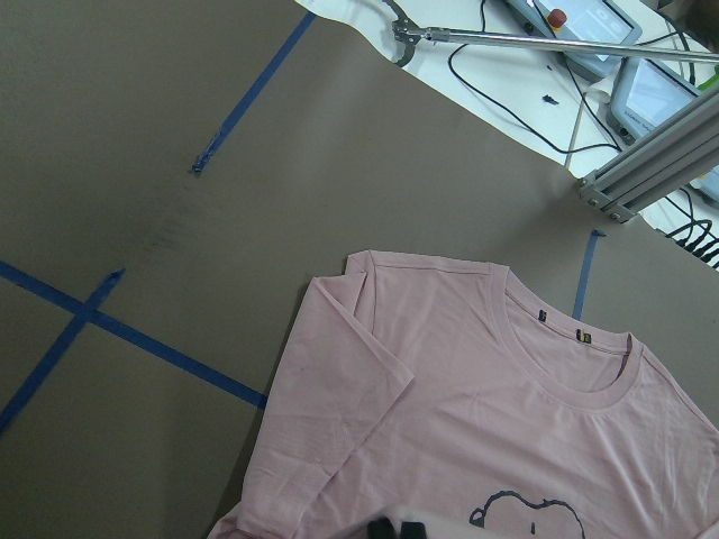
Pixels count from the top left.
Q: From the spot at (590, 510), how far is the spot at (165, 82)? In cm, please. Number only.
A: 54.7
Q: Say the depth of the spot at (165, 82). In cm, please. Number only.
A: 48.0
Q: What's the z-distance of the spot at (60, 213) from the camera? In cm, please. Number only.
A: 40.2
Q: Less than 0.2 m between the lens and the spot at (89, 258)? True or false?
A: false
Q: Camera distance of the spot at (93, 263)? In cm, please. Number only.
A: 39.8
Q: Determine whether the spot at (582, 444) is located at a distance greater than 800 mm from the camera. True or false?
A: false
